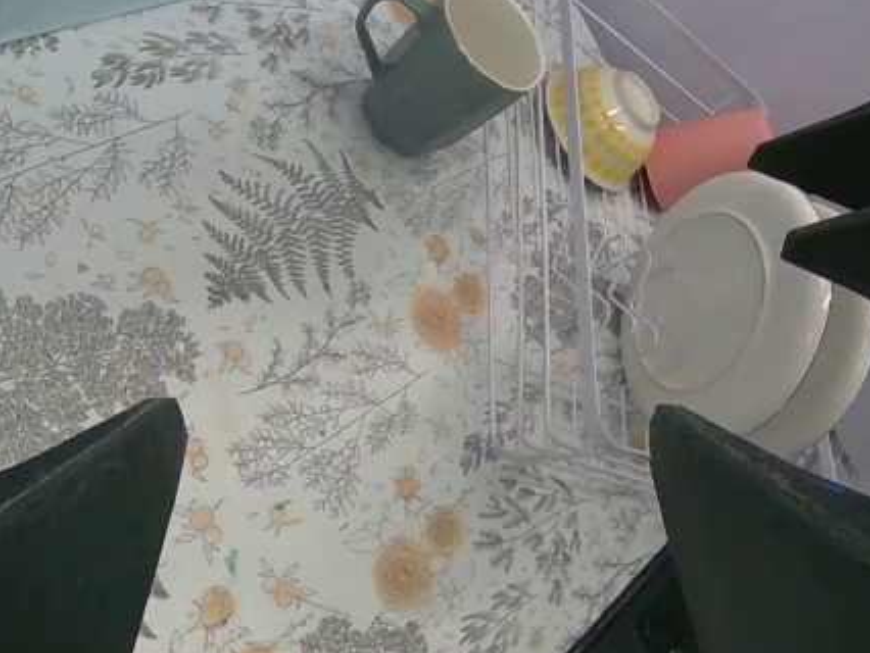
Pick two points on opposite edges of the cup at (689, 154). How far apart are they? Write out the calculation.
Physical span ≈ 11.3 cm
Endpoints: (648, 176), (766, 116)
Span in pixels = √((766 - 648)² + (176 - 116)²) = 132 px
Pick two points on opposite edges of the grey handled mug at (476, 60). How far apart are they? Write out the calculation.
Physical span ≈ 11.5 cm
Endpoints: (370, 71), (541, 54)
Span in pixels = √((541 - 370)² + (71 - 54)²) = 172 px
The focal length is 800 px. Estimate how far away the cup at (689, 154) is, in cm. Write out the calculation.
Depth = focal length × physical span / span in pixels = 800 × 11.3 / 132 = 68.5 cm
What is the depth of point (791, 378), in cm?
49.4
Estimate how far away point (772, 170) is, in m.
0.370
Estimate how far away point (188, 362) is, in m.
0.433
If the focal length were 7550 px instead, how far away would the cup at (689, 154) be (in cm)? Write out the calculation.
Depth = focal length × physical span / span in pixels = 7550 × 11.3 / 132 = 646.3 cm
